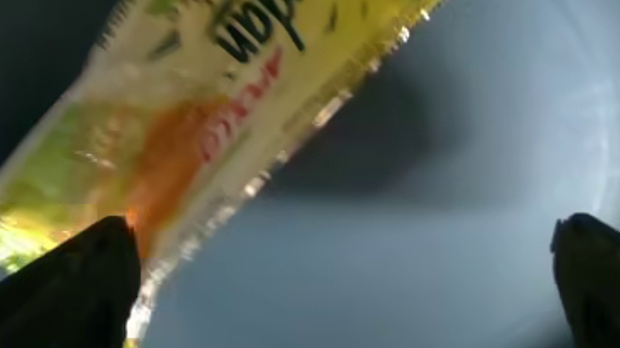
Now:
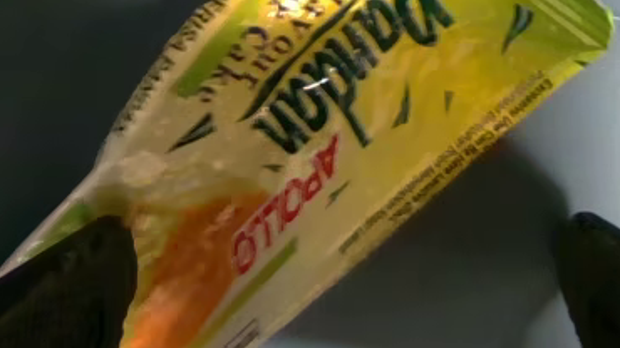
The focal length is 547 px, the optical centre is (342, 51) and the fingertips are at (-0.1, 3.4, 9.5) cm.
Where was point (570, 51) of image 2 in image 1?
out of view
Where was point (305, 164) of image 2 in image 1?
[256, 71]
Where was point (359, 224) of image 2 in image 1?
[298, 109]
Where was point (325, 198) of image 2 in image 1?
[273, 95]
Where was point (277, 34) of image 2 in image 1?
out of view
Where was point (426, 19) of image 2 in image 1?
out of view
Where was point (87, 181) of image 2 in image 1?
[78, 85]
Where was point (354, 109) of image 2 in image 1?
[293, 24]
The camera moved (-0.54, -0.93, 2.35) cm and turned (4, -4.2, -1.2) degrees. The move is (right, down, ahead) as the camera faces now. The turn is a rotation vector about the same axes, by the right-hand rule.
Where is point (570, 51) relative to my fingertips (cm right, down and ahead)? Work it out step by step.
Match in image 1: out of view, so can't triangulate
Depth by eye ≈ 7.9 cm
Right of the camera = (x − centre x) × depth / focal length = (570 − 342) × 7.9 / 547 = 3.3 cm
Down from the camera = (y − centre y) × depth / focal length = (51 − 51) × 7.9 / 547 = 0.0 cm
From the fingertips = (right, down, depth) − fingertips = (3.3, 0.0, 7.9) − (-0.1, 3.4, 9.5) = (3.4, -3.4, -1.6) cm
If I closed now, would that point be between the fingertips? no
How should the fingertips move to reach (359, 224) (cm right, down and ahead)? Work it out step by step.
Match in image 1: (298, 109)
Lens distortion: small
Corrected for the turn = (298, 109) rotated by (-4, 4.2, 1.2) degrees = (336, 147)
Parallax in y = 147 − 224 = -77 px
Pixels from centre = 147 − 51 = 96 px
Depth = (focal length × move down − pixels from centre × move ahead) / parallax = (547 × (-0.93) − 96 × 2.35) / (-77) = (-508.71 − 225.6) / (-77) = -734.31 / (-77) = 9.5 cm
Right of the camera = (x − centre x) × depth / focal length = (359 − 342) × 9.5 / 547 = 0.3 cm
Down from the camera = (y − centre y) × depth / focal length = (224 − 51) × 9.5 / 547 = 3.0 cm
From the fingertips = (right, down, depth) − fingertips = (0.3, 3.0, 9.5) − (-0.1, 3.4, 9.5) = (0.4, -0.4, 0.0) cm
If I closed now, would that point be between the fingertips? yes
